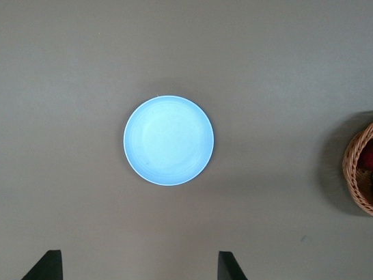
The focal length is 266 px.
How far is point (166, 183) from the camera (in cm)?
60.4
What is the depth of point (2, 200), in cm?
64.6
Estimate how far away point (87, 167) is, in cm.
62.6
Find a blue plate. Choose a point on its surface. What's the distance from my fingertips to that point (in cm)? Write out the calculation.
Where the fingertips would meet: at (140, 267), depth ≈ 16.4 cm
Blue plate: at (169, 140), depth ≈ 60.5 cm
Ahead = object depth − fingertip depth = 60.5 − 16.4 = 44.1 cm
Right of the fingertips ≈ 3.9 cm
Down from the fingertips ≈ -12.1 cm
Total distance = √(ahead² + right² + down²) = √(44.1² + 3.9² + (-12.1)²) = 45.9 cm
